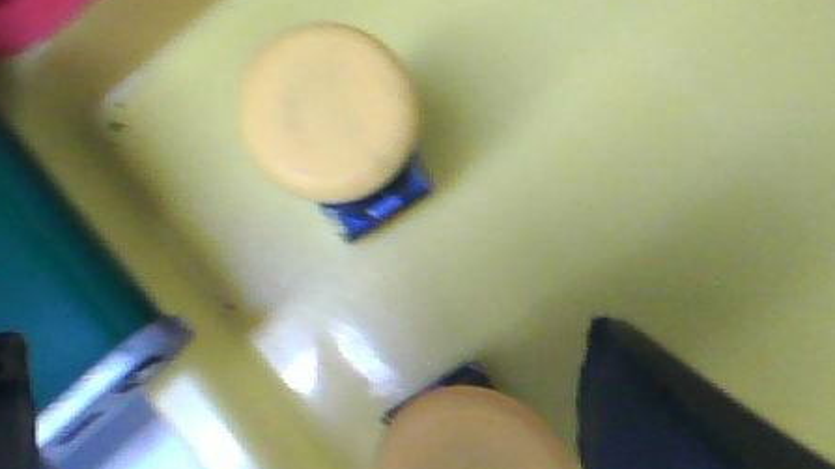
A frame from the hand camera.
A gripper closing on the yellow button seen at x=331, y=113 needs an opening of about 0.04 m.
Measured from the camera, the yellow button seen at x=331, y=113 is 0.19 m away.
